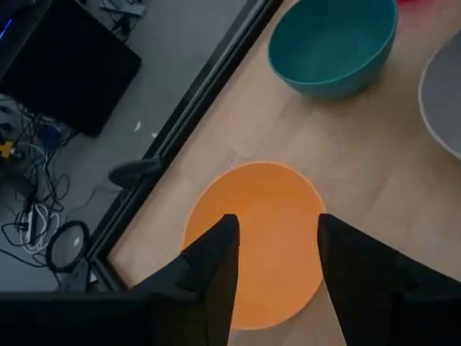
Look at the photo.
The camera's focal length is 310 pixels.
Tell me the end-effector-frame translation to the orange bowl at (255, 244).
0.8 cm to the left, 15.4 cm down, 23.5 cm forward
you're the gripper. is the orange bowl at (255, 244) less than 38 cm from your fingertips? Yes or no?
Yes
